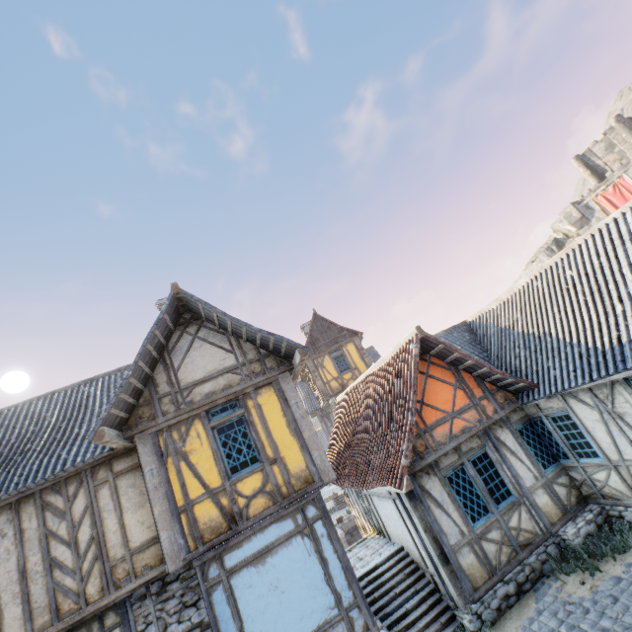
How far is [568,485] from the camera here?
28.2 feet

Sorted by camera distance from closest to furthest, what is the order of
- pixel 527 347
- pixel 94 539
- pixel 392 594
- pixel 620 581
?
pixel 620 581 < pixel 94 539 < pixel 392 594 < pixel 527 347

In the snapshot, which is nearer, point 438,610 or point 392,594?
point 438,610

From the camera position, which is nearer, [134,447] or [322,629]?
[322,629]

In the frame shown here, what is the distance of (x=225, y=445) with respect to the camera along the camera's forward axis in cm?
785

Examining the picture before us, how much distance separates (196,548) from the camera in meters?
6.87

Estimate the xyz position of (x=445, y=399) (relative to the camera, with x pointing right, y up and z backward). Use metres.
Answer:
(3.52, -2.26, -8.57)

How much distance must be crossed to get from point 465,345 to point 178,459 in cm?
1005

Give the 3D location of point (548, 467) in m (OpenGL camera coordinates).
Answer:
(6.44, -4.20, -8.75)

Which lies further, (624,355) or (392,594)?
(392,594)

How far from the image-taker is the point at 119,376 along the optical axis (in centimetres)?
1058

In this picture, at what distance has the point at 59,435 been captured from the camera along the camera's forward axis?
8.59 m

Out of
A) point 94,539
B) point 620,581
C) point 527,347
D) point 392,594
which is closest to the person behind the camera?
point 620,581

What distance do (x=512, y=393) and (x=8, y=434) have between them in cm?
1430

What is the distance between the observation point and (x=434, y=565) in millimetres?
7492

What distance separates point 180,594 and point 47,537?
331 cm

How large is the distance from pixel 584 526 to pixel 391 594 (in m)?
5.03

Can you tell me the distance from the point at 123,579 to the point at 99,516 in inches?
57.6

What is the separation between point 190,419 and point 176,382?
3.34ft

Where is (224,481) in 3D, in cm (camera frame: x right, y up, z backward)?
(-216, -391, -747)

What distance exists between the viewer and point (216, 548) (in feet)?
22.4

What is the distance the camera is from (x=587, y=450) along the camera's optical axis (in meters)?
8.09

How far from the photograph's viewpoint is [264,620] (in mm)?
6484
